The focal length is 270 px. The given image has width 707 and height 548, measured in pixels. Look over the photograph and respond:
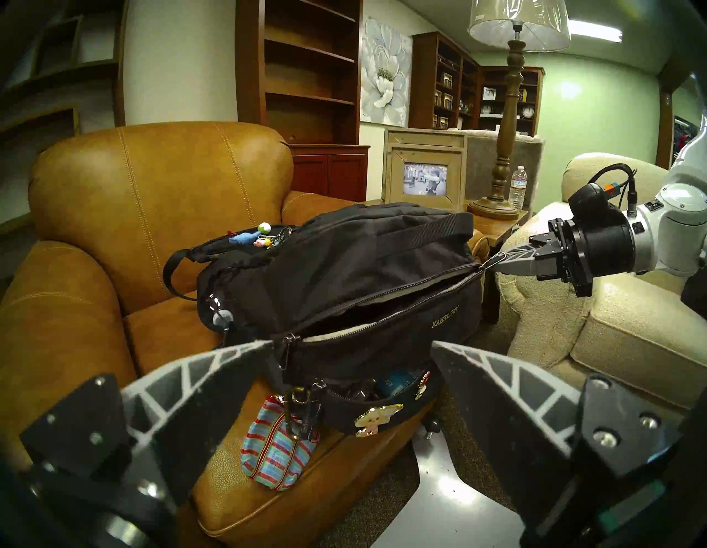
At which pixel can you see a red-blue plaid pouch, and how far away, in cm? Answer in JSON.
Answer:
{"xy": [276, 447], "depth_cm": 28.9}

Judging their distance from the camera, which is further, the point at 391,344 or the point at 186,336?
the point at 186,336

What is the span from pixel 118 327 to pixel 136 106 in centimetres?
153.6

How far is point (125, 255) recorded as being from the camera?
22.55 inches

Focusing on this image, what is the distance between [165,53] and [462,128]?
3913 millimetres

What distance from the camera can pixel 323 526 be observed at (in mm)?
466

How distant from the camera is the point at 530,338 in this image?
709mm

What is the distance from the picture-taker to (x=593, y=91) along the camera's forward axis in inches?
108.71

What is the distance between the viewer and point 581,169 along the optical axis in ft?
3.340

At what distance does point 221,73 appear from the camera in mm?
1504

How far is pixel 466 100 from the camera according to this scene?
11.945 feet

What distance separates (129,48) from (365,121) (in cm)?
199.9

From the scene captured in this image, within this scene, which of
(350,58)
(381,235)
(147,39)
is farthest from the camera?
(350,58)

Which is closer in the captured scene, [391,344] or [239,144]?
[391,344]

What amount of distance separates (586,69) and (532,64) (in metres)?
0.804

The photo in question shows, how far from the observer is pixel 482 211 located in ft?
3.321

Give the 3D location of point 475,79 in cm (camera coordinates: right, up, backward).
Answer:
(183.0, 286.4, -355.8)

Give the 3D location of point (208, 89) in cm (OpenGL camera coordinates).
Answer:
(-89.6, 114.5, -149.0)
